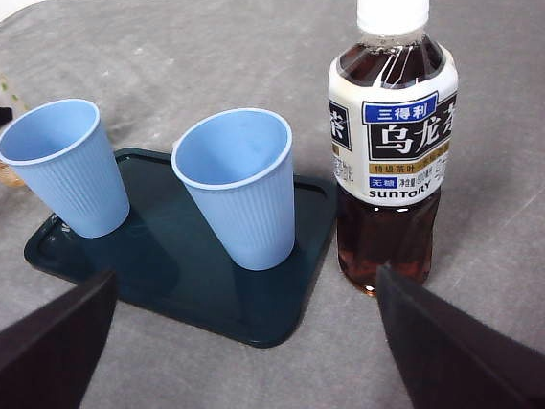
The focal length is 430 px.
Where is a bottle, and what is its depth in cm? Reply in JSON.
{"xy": [393, 85], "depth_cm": 19.7}
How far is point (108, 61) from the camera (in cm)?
64.5
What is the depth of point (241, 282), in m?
0.332
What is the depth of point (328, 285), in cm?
32.3
